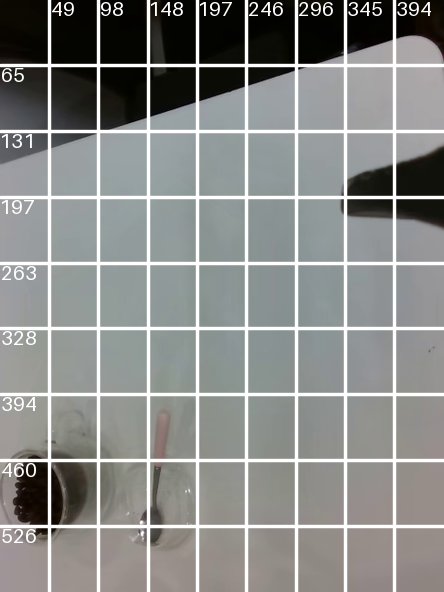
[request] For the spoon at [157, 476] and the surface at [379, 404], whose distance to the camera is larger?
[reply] spoon at [157, 476]
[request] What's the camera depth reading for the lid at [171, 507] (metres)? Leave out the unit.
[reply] 0.542
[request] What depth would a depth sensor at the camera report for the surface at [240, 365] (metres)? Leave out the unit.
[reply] 0.513
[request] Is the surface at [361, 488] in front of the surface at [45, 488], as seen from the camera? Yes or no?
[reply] yes
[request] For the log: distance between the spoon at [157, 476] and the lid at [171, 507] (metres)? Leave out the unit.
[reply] 0.032
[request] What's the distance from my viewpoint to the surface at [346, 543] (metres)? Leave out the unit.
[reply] 0.461
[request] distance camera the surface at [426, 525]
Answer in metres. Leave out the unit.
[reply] 0.432
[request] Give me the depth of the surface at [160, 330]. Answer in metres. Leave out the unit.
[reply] 0.558
